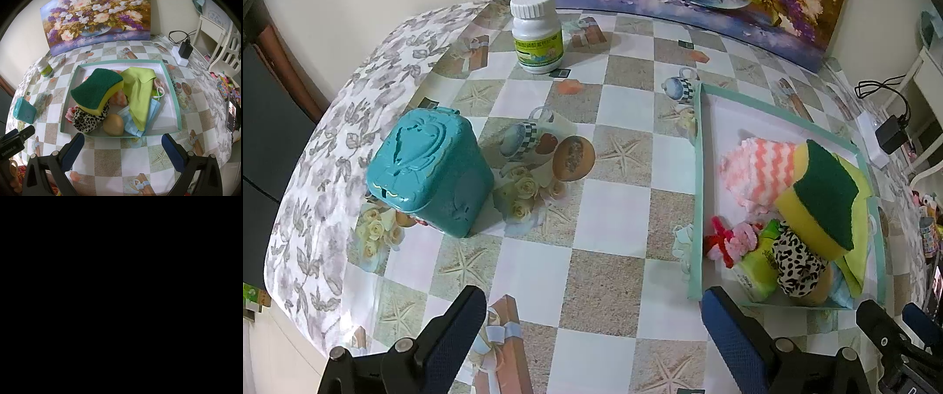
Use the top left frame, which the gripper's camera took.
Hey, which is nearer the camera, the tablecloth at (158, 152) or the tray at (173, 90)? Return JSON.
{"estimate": "tablecloth"}
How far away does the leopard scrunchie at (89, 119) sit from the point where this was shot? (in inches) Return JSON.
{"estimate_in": 6.3}
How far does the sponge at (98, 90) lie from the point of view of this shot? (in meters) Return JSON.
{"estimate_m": 0.161}
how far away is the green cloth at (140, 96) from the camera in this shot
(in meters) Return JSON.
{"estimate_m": 0.199}
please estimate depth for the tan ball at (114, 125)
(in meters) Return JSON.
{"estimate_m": 0.182}
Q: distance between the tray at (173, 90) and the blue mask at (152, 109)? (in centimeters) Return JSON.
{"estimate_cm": 9.3}
